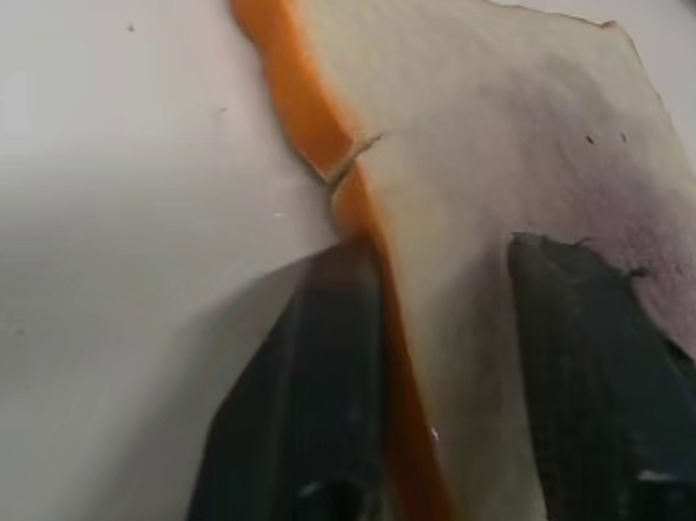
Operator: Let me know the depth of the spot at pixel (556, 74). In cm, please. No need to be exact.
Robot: 14 centimeters
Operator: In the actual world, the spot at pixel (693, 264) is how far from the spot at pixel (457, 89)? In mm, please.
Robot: 61 millimeters
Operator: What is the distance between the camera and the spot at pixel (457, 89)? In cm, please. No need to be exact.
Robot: 12 centimeters
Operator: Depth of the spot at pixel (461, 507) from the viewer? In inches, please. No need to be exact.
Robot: 3 inches
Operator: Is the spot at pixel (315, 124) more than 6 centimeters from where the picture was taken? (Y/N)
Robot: Y
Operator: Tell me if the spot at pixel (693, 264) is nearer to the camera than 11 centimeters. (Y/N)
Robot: N
